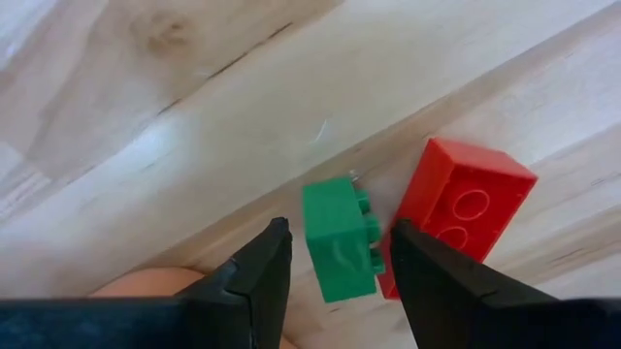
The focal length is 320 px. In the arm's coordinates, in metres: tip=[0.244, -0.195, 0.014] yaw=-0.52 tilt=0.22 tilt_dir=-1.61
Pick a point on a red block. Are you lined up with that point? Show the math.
Red block: at (471, 184)
Where the gripper would land: (342, 232)
Gap right in the image ≈ 0.042 m
Gap up in the image ≈ 0.018 m
Image right, in the arm's axes = (cos(yaw), sin(yaw)) = (cos(-0.52), sin(-0.52)) = (0.868, -0.497)
Image up, in the arm's axes = (-sin(yaw), cos(yaw)) = (0.497, 0.868)
Move = gap right × image right + gap up × image up = 0.042 × (0.868, -0.497) + 0.018 × (0.497, 0.868) = (0.045, -0.005) m
New position = tip + move = (0.244, -0.195) + (0.045, -0.005) = (0.289, -0.200) m
Distance to move = √(0.045² + (-0.005)²) = 0.045 m
Lined up (within 0.02 m)? 0.045 ≥ 0.02, so no
